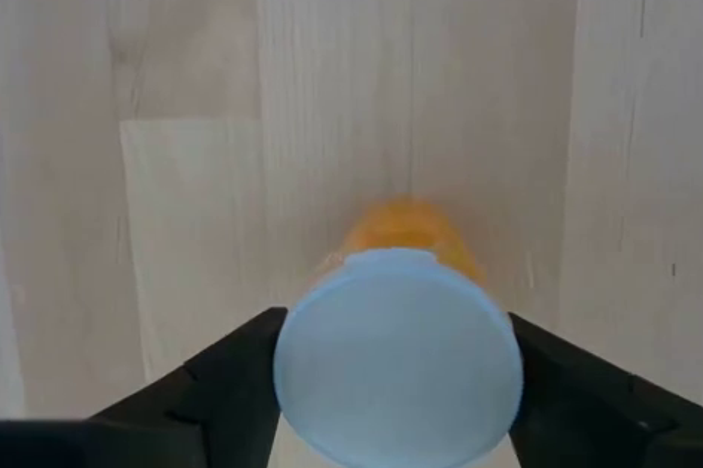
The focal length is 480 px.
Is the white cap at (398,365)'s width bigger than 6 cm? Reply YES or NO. NO.
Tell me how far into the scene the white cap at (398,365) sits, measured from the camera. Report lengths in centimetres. Around 8.6 cm.
